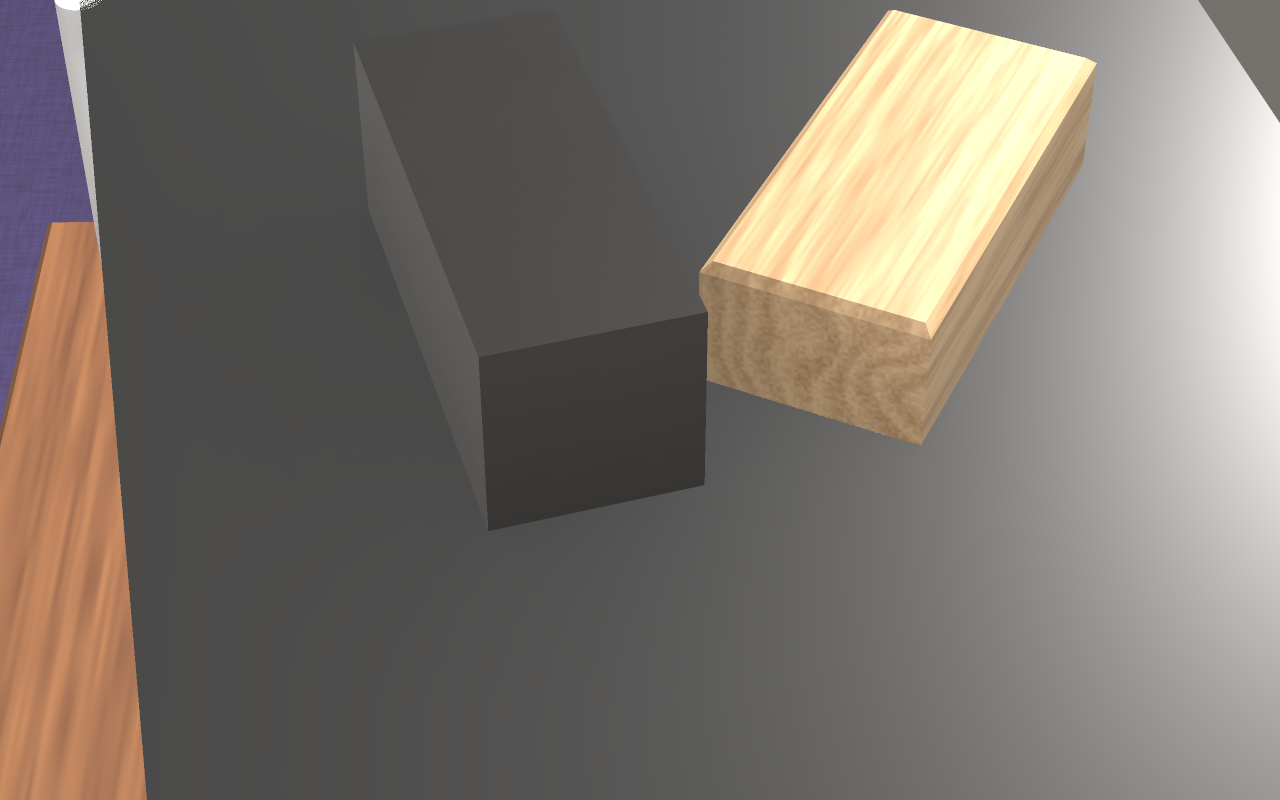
Question: The block at column 896, row 225 — depth? I need it in inches. Format: JSON
Answer: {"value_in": 14.7}

Question: depth of the spot at column 721, row 563
I need it in inches. Format: JSON
Answer: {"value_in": 14.0}

Question: Compared to the spot at column 784, row 799, how much farther from the lens is the spot at column 383, row 386? I need it in inches. Format: JSON
Answer: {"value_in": 2.3}

